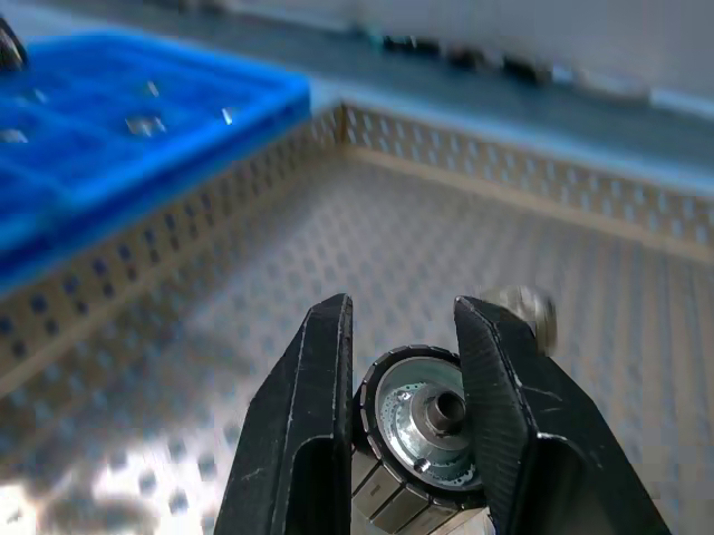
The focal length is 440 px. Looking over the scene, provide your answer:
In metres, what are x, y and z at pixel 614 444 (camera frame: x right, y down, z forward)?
(0.037, 0.024, 0.061)

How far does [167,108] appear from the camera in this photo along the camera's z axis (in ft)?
1.15

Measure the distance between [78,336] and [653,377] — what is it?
0.27m

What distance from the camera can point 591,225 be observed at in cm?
30.8

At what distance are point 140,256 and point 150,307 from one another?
0.087 feet

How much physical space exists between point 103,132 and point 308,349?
1.024 feet

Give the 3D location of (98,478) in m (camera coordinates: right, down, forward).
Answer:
(-0.091, 0.074, 0.154)

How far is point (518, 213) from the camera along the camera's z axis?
314 millimetres

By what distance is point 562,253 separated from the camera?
280 mm

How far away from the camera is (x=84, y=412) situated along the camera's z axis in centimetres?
17.1

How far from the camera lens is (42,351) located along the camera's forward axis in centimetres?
18.6

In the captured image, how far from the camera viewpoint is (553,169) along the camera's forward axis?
31.7 centimetres

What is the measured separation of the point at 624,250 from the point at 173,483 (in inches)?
11.48

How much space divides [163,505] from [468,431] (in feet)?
0.40

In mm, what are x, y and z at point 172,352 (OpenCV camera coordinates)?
(-82, 37, 197)

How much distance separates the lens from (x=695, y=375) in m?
0.21

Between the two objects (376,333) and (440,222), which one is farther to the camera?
(440,222)

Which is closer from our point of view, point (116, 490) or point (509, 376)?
point (509, 376)

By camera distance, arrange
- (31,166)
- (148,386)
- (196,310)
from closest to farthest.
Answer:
(148,386) < (196,310) < (31,166)

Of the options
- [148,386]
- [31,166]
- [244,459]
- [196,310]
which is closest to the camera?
[244,459]

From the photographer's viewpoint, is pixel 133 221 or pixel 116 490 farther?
pixel 133 221

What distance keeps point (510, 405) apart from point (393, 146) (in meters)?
0.32

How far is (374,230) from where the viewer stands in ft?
0.93
